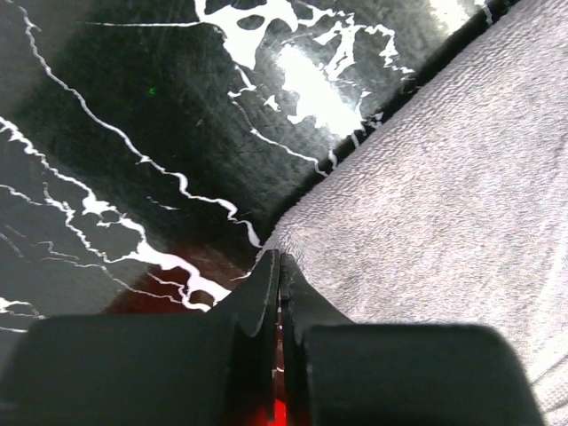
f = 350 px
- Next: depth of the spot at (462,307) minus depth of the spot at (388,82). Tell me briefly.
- Estimated 58 mm.
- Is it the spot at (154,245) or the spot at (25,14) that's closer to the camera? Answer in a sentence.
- The nearer one is the spot at (25,14).
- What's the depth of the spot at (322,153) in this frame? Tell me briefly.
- Approximately 150 mm.
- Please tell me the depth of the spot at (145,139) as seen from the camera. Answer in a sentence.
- That's 133 mm.
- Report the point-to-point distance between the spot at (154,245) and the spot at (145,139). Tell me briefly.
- Just about 47 mm.
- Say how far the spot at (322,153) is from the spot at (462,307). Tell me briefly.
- Looks like 128 mm.
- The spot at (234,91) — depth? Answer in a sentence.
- The camera is 132 mm from the spot at (234,91).
